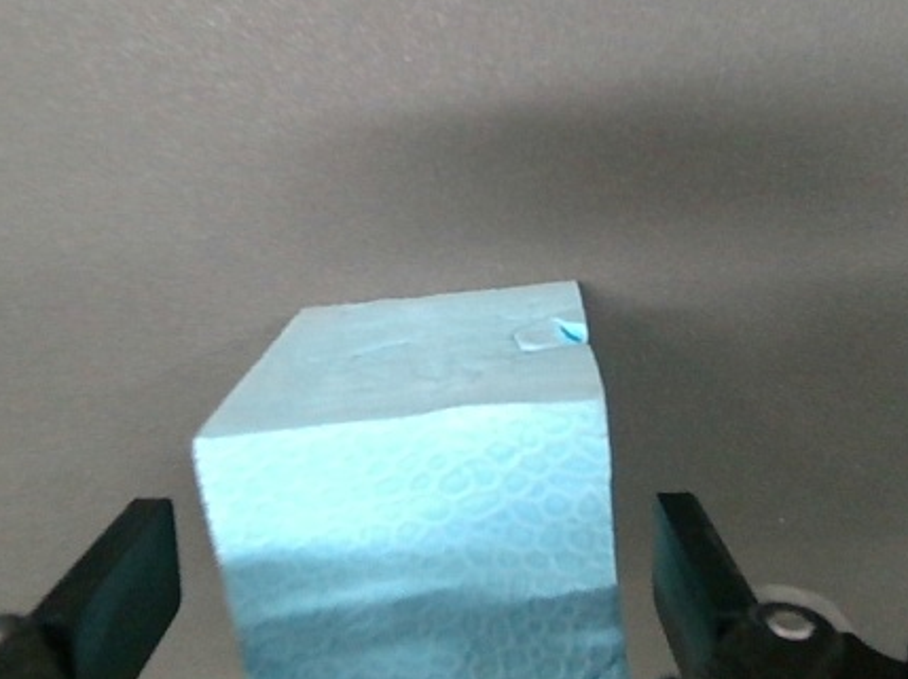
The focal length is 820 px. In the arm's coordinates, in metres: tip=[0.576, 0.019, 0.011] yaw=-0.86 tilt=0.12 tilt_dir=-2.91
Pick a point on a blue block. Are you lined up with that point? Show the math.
Blue block: pixel (413, 515)
Going straight down, the gripper lands at: (418, 549)
Offset right in the picture: about 0.006 m
Offset up in the picture: about 0.033 m
Picture right, in the arm's axes = (cos(yaw), sin(yaw)) = (cos(-0.86), sin(-0.86)) = (0.652, -0.758)
Picture up, in the arm's axes = (-sin(yaw), cos(yaw)) = (0.758, 0.652)
Move = offset right * picture right + offset up * picture up = 0.006 * (0.652, -0.758) + 0.033 * (0.758, 0.652) = (0.029, 0.017) m
New position = tip + move = (0.576, 0.019) + (0.029, 0.017) = (0.605, 0.036) m
Length of the move = sqrt(0.029^2 + 0.017^2) = 0.034 m
Lined up (within 0.02 m)? 0.034 >= 0.02, so no
